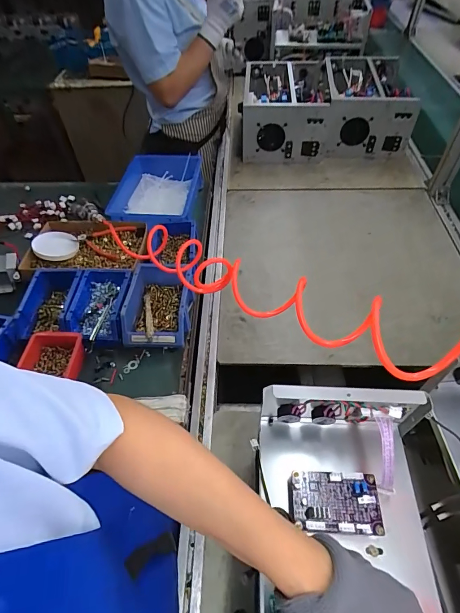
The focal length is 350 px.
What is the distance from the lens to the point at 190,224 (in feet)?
2.80

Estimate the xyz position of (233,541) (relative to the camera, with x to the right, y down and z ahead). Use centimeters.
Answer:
(0.3, 17.3, 25.9)

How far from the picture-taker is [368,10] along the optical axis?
1285 millimetres

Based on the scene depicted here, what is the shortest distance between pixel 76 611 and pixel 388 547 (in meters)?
0.32

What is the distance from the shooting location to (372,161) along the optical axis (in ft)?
3.79

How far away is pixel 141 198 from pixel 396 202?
72.6 centimetres

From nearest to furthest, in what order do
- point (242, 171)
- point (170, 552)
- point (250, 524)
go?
point (250, 524) < point (170, 552) < point (242, 171)

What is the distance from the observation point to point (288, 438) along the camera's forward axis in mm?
487

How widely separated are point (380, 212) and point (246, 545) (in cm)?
93.5

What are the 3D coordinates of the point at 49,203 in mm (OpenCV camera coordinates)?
(-512, -294, 1001)

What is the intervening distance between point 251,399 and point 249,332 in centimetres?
14.0

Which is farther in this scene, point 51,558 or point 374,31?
point 374,31

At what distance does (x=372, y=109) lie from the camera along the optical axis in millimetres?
1041

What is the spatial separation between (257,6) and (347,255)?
111.2cm

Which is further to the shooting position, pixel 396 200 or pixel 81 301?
pixel 396 200

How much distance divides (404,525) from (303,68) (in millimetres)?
1399

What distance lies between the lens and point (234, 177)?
1101 millimetres

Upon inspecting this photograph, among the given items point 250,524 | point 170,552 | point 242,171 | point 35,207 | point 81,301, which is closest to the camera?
point 250,524

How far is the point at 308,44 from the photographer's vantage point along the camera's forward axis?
4.429 ft

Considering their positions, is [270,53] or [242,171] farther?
[270,53]

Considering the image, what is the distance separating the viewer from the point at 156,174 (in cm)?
108.2

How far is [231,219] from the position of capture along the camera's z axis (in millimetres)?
975

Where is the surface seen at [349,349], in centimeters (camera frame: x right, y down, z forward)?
(24.4, 8.8, 72.1)
